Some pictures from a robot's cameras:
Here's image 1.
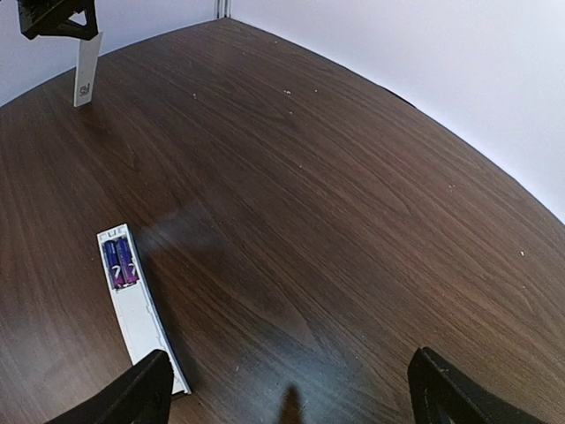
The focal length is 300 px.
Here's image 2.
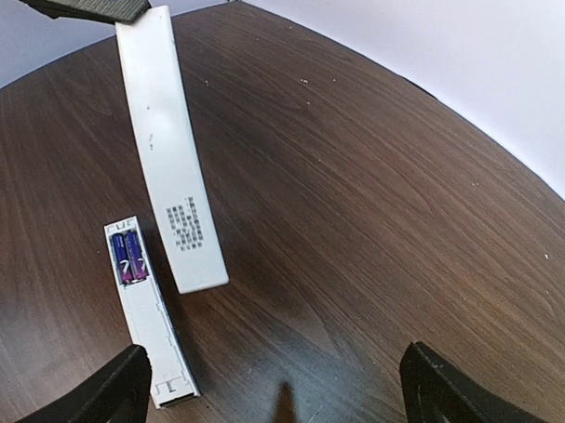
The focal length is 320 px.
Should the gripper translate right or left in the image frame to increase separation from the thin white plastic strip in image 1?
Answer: right
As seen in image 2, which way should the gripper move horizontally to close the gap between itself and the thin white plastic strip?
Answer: left
